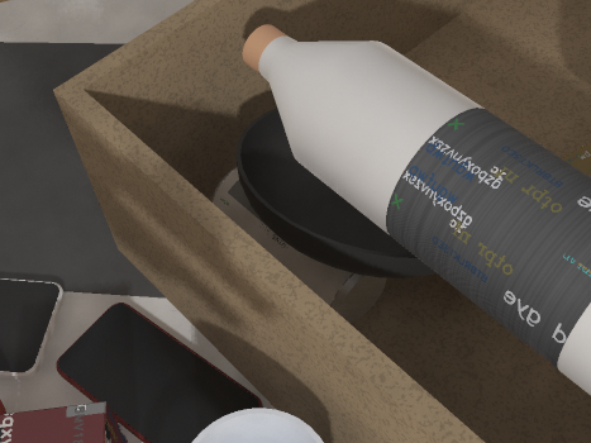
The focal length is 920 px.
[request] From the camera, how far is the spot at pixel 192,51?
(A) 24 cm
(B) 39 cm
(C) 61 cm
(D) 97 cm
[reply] C
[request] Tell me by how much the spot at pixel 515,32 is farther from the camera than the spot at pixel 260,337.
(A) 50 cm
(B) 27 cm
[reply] B
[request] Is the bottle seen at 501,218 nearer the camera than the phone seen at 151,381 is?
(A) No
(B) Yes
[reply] B
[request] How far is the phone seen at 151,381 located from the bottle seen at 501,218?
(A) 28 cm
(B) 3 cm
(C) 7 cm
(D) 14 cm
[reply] A
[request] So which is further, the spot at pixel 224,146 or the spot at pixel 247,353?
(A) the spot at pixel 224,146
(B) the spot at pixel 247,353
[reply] A
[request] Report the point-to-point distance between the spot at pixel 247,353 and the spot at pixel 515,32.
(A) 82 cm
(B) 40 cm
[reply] B
